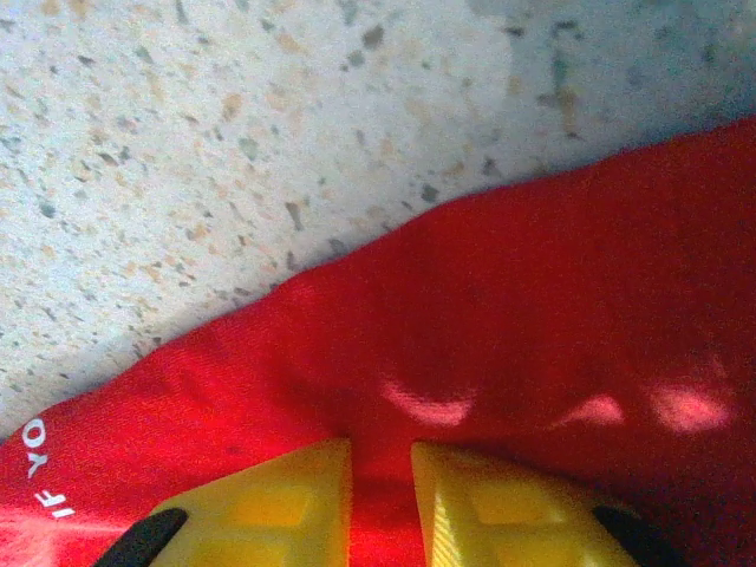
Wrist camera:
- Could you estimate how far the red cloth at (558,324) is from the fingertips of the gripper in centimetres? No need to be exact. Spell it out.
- five centimetres
